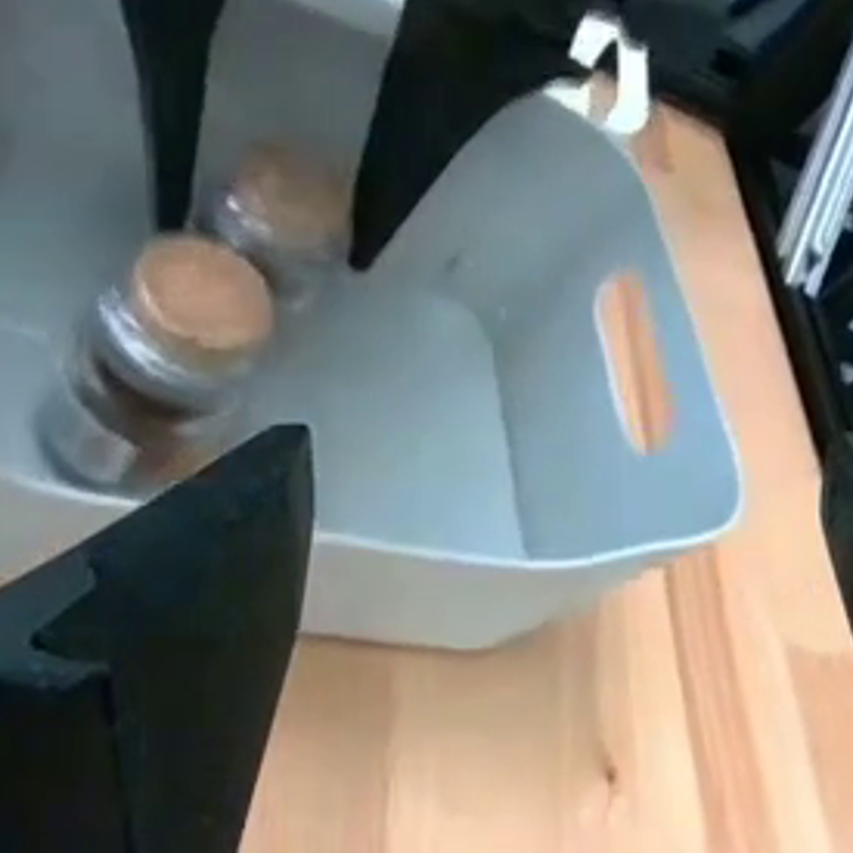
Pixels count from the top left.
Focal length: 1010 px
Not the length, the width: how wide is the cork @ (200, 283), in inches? I'd say 1.2 inches.
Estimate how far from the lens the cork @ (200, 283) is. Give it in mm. Looks like 201 millimeters.
